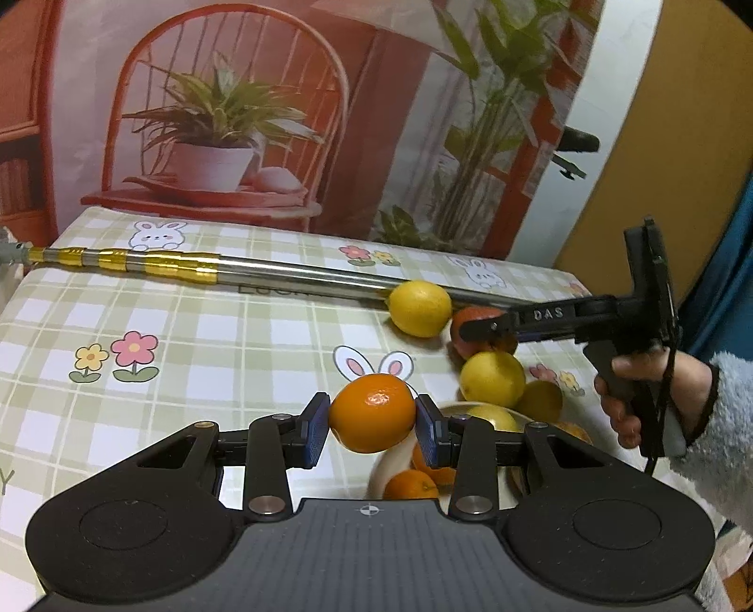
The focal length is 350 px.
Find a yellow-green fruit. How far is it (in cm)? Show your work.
Pixel: (419, 304)
Opposite edges: (388, 309), (452, 309)
Span in pixels = 452 − 388 = 64 px
Actual span ≈ 6.0 cm
Depth = focal length × actual span ÷ span in pixels = 350 × 6.0 ÷ 64 = 32.8 cm
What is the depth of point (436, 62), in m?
0.492
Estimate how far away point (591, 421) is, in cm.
31.9
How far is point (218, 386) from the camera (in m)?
0.236
